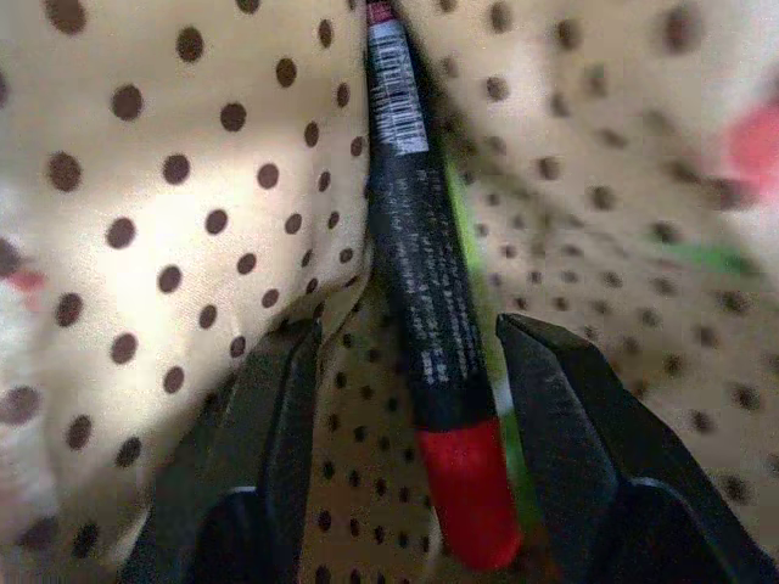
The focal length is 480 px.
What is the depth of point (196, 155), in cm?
7.0
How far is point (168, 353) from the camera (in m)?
0.072
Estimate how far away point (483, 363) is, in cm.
11.5
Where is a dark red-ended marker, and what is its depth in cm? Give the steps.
Position in the image: (419, 304)
Edge pixels: (387, 294), (468, 277)
Size in the image = √((468 - 387)² + (294 - 277)²) = 83 px
Real size ≈ 2.0 cm
Depth = focal length · real size / size in the image = 480 · 2.0 / 83 = 11.6 cm
